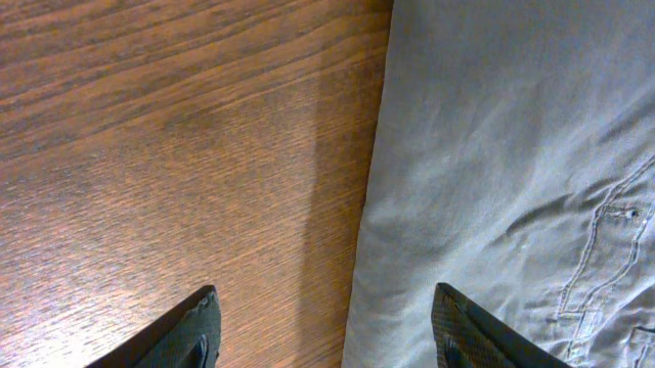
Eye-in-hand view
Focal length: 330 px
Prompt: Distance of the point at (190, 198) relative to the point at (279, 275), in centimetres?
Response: 5.5

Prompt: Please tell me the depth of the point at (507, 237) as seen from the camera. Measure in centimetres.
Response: 20.0

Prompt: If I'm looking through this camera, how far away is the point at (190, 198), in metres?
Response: 0.132

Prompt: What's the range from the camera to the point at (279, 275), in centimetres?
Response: 15.7

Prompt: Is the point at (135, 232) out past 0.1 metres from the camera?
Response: Yep.

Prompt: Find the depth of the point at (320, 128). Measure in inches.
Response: 5.5

